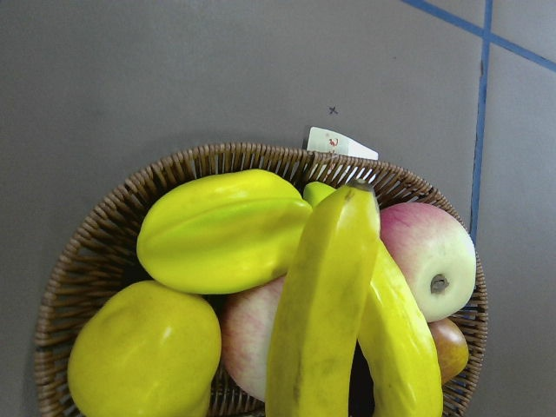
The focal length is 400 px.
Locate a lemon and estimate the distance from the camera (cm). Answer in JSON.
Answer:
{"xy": [143, 352], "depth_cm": 18.9}

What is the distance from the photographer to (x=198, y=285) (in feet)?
0.695

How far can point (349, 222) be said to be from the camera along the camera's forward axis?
0.195m

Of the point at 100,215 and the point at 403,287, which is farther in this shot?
the point at 403,287

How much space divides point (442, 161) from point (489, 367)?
0.668 ft

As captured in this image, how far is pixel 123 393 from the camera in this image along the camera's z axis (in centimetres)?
18.5

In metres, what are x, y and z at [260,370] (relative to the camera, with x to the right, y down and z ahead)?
(-0.010, 0.087, 0.213)

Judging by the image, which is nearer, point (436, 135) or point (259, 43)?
point (259, 43)

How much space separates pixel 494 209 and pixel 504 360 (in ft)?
0.485

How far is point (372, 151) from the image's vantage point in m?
0.338

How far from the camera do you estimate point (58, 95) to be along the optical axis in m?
0.248

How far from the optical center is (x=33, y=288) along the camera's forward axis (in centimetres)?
23.6

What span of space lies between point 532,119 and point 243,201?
1.211 ft

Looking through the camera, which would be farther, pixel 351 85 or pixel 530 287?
pixel 530 287

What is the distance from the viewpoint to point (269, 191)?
0.788 feet

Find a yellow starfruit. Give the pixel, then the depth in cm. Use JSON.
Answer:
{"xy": [221, 230], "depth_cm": 21.2}

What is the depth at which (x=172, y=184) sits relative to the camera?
0.238 meters

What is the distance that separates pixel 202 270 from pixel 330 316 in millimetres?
71

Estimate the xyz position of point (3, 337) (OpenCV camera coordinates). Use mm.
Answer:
(-158, 75, 229)

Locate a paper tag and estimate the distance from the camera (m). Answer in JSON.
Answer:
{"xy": [341, 143], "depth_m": 0.315}
